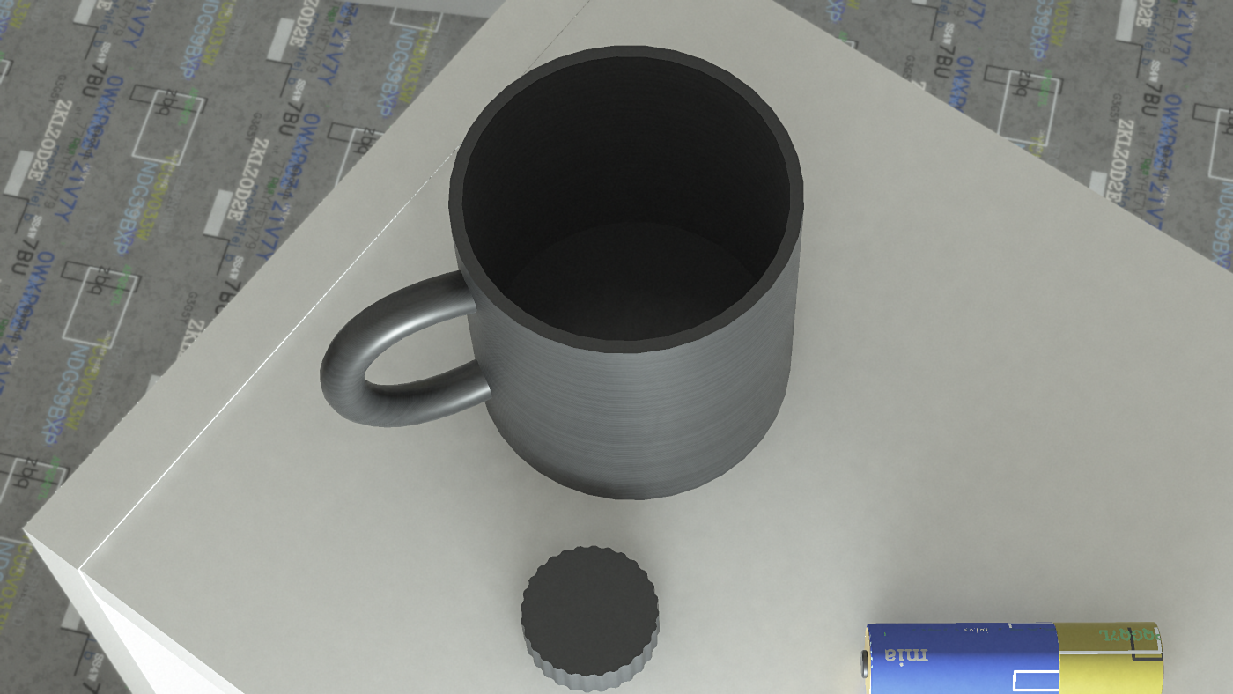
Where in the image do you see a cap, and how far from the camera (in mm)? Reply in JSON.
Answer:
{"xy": [590, 618], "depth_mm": 543}

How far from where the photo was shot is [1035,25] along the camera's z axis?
229.7cm

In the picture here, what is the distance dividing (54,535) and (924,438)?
20.9 centimetres

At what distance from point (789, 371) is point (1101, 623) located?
9.8 cm

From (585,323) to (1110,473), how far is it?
0.431 ft

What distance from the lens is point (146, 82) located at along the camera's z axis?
2.30 metres

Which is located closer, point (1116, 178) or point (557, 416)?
point (557, 416)

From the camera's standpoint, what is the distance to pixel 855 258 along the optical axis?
1.954 feet

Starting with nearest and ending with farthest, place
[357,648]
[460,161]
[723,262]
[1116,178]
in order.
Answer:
1. [460,161]
2. [357,648]
3. [723,262]
4. [1116,178]

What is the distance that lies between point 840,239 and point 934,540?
0.08 meters

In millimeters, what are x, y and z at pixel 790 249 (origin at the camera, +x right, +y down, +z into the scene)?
(37, -21, 508)

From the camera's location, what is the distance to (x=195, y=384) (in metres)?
0.58

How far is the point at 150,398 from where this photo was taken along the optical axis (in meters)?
0.58

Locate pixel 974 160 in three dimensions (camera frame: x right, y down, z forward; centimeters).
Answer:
(9.1, -4.7, 60.7)

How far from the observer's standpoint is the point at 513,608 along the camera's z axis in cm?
55.7

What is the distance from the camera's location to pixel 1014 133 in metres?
2.24

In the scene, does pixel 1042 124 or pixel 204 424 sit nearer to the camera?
pixel 204 424

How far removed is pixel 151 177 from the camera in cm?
224.9
